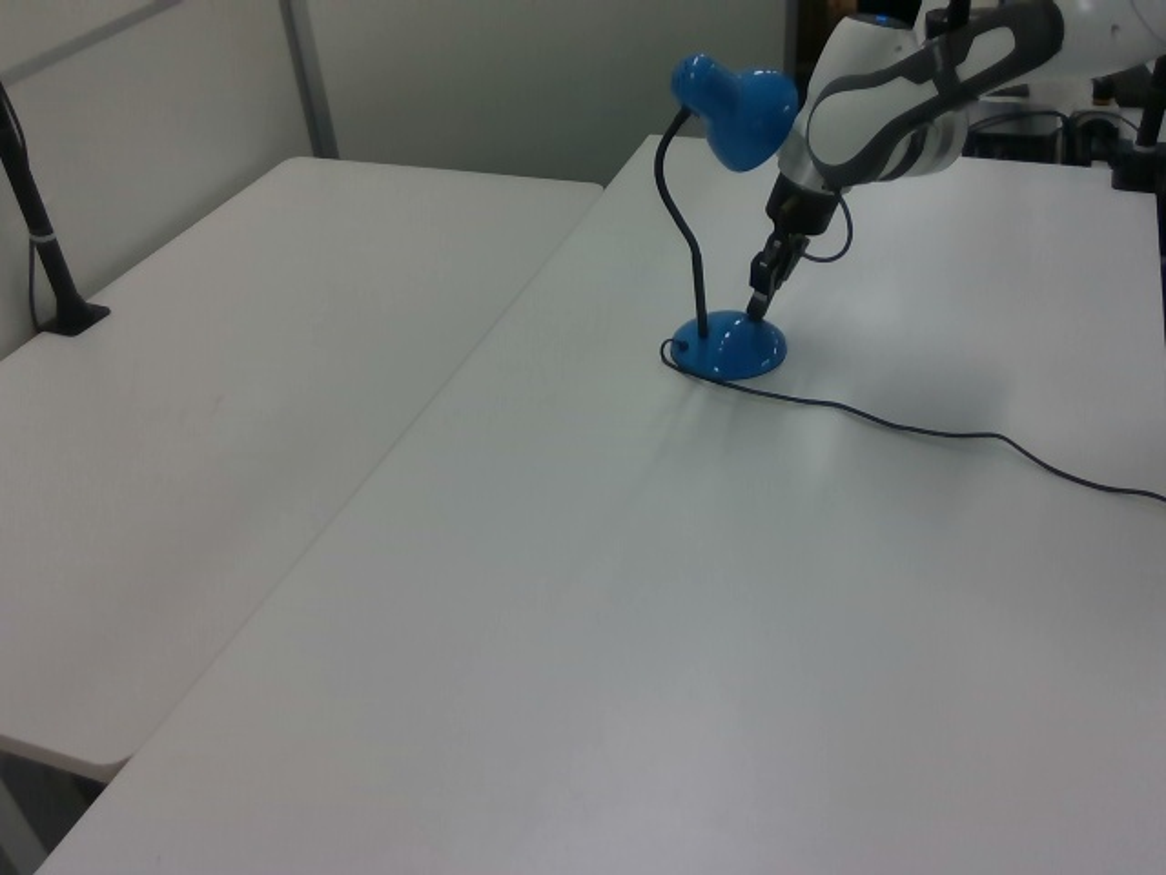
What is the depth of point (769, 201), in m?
1.253
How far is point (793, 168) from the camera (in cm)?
120.3
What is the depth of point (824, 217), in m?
1.236
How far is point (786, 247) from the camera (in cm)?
125.2
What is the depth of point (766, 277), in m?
1.263
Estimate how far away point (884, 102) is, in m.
1.018
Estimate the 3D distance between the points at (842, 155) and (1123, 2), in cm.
25.9
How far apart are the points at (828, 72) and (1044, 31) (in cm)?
26.2
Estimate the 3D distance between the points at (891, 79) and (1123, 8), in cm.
19.3
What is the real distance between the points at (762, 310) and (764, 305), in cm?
0.8
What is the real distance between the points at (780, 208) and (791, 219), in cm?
1.7
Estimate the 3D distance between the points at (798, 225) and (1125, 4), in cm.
40.7
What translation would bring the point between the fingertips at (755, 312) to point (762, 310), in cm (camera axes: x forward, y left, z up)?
-1.3, -0.7, 0.1
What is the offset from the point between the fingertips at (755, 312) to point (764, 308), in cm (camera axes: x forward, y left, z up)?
-1.5, -0.9, 0.3
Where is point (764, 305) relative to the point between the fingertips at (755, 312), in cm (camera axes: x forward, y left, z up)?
-1.7, -0.8, 0.7
